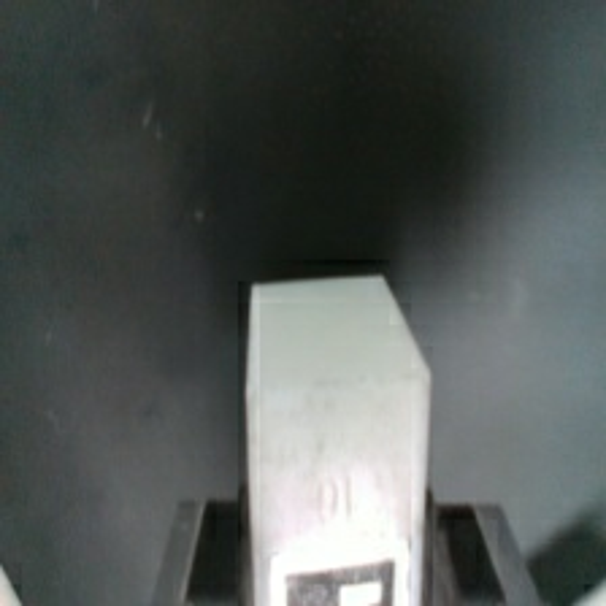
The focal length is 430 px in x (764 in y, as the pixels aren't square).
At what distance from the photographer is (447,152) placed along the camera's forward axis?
3.92 inches

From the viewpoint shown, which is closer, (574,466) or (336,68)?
(336,68)

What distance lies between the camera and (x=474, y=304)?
10.7 centimetres

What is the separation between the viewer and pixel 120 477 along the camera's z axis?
0.106m

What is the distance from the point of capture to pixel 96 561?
0.358ft

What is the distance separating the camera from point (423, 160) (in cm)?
9.9

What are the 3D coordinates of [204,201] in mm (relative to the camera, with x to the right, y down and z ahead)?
(-23, -12, 96)

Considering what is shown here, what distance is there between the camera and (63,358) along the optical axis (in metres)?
0.099

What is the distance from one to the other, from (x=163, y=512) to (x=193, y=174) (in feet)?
0.163

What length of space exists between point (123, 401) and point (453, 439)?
0.276 feet

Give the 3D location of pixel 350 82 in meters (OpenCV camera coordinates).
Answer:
(0.010, -0.027, 0.095)

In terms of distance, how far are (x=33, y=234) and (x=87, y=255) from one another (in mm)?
11

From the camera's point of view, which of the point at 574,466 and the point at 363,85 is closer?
the point at 363,85

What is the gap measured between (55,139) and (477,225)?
95 mm

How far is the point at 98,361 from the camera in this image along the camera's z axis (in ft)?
0.327

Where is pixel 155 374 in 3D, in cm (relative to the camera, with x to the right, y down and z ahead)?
(-3.6, 1.0, 10.2)

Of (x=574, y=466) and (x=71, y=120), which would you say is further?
(x=574, y=466)

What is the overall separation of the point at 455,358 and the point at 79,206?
9.1 centimetres

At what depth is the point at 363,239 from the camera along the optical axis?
0.334 feet

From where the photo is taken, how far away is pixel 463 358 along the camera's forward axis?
110 mm

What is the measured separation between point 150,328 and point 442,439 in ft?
0.250
